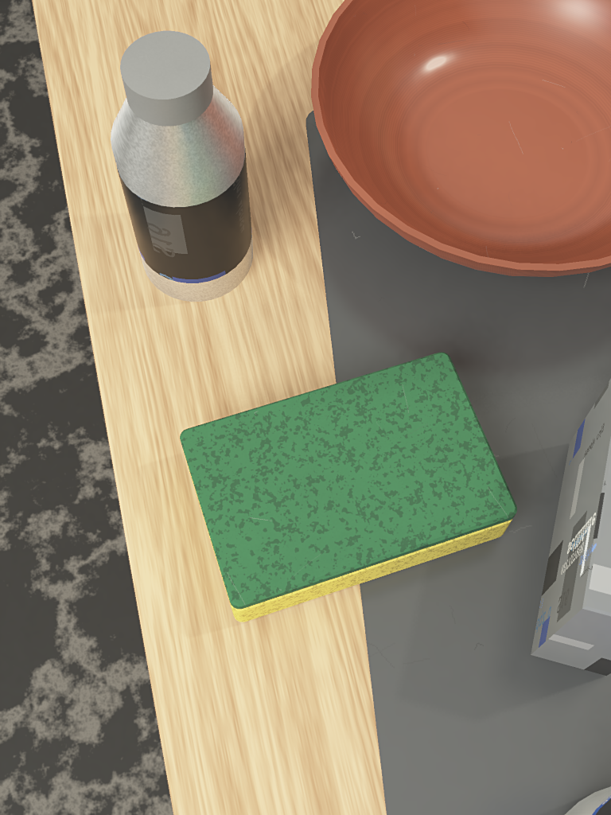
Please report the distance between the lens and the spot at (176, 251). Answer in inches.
About 15.3 inches
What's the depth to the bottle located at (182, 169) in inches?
About 13.7 inches
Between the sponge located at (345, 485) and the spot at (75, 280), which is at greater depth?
The spot at (75, 280)
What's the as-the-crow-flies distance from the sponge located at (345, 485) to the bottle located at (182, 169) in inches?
About 5.0 inches
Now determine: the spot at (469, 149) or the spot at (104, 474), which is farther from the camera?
The spot at (104, 474)
